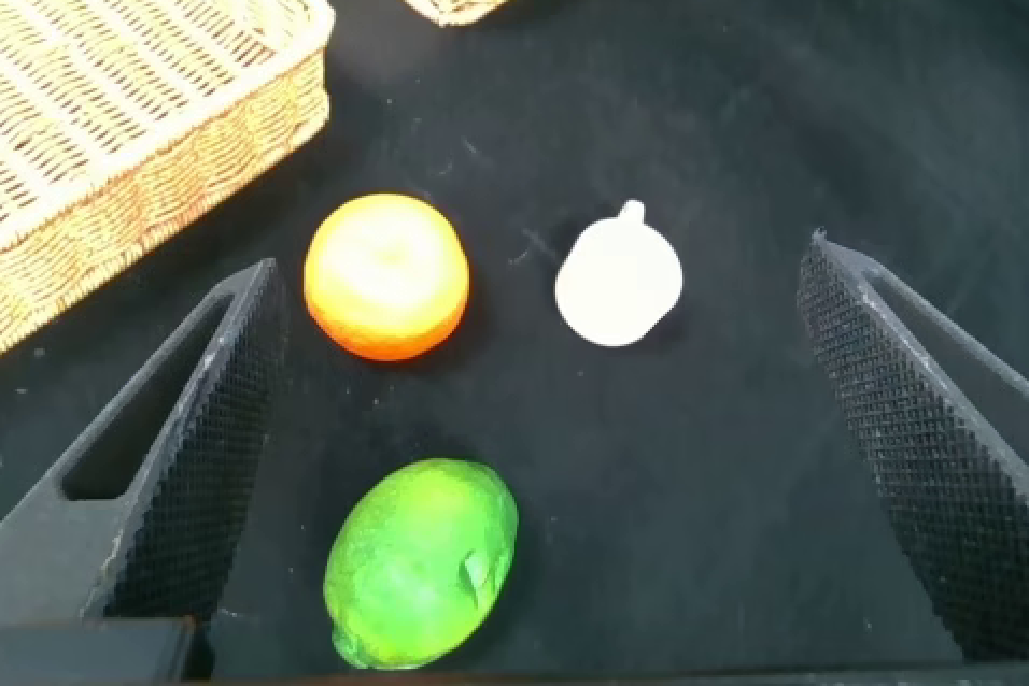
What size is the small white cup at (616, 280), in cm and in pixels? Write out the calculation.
True size: about 6.0 cm
Endpoints: (565, 317), (667, 245)
Size in pixels = sqrt((667 - 565)^2 + (317 - 245)^2) = 125 px
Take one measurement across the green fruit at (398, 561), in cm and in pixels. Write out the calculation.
True size: about 6.3 cm
Endpoints: (333, 552), (505, 577)
Size in pixels = sqrt((505 - 333)^2 + (577 - 552)^2) = 174 px
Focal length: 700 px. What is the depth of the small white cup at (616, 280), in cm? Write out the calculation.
Depth = focal length * true size / size in pixels = 700 * 6.0 / 125 = 33.6 cm
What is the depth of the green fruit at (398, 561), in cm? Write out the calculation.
Depth = focal length * true size / size in pixels = 700 * 6.3 / 174 = 25.3 cm
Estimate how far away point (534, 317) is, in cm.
35.3
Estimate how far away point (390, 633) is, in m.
0.234
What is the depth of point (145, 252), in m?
0.328
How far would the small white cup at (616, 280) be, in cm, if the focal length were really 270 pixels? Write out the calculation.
Depth = focal length * true size / size in pixels = 270 * 6.0 / 125 = 13.0 cm
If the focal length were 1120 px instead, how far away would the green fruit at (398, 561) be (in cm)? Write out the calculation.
Depth = focal length * true size / size in pixels = 1120 * 6.3 / 174 = 40.6 cm
